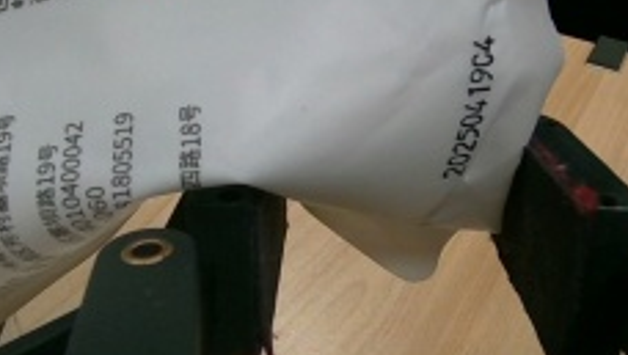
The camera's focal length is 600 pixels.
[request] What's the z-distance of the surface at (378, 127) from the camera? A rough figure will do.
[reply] Estimated at 0.07m.
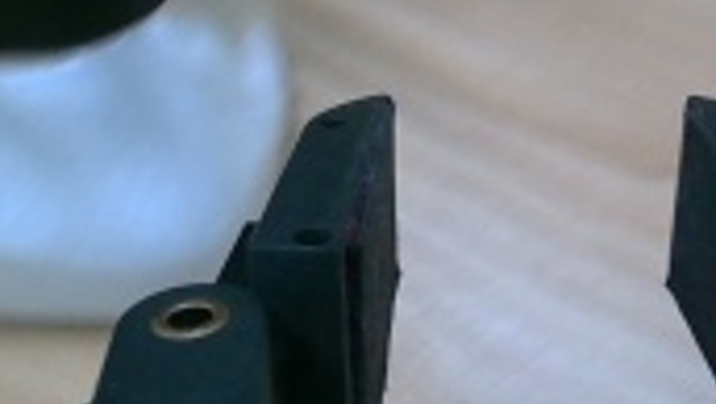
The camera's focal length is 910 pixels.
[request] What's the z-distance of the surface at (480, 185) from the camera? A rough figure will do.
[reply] Estimated at 0.19m.
